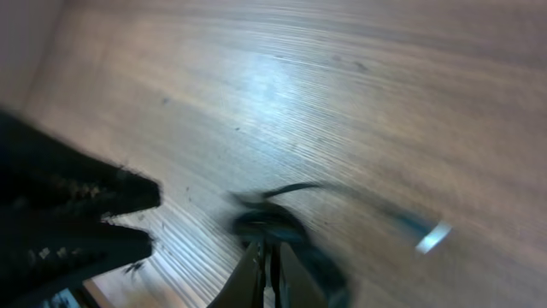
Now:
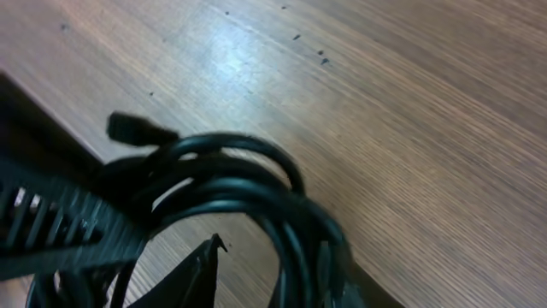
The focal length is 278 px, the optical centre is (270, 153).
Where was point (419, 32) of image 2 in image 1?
[431, 26]
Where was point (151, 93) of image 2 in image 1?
[237, 128]
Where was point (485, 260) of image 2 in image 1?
[544, 183]
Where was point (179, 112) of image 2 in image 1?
[261, 136]
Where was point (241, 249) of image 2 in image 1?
[334, 224]
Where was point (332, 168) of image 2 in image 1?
[391, 144]
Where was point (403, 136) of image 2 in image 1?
[442, 105]
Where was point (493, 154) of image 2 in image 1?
[524, 98]
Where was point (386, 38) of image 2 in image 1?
[406, 38]
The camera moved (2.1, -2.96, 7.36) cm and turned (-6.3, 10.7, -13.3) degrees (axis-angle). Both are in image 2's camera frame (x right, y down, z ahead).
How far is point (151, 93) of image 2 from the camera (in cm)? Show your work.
Same point in image 1: (237, 128)
Lens distortion: small
With the camera's turn undone = (237, 128) rotated by (6.3, -10.7, 13.3) degrees = (193, 82)
Disparity in x = 193 - 151 = 42 px
Pixels from centre = 193 - 270 = -77 px
Depth = (focal length * move right - pixels from centre * move ahead) / disparity = (278 * 2.1 - (-77) * 7.36) / 42 = (583.8 - (-566.72)) / 42 = 1150.52 / 42 = 27.4 cm
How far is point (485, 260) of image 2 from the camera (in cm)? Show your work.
Same point in image 1: (544, 183)
Lens distortion: small
With the camera's turn undone = (544, 183) rotated by (6.3, -10.7, 13.3) degrees = (446, 198)
Disparity in y = 198 - 260 = -62 px
Pixels from centre = 198 - 153 = 45 px
Depth = (focal length * move down - pixels from centre * move ahead) / disparity = (278 * (-2.96) - 45 * 7.36) / (-62) = (-822.88 - 331.2) / (-62) = -1154.08 / (-62) = 18.6 cm
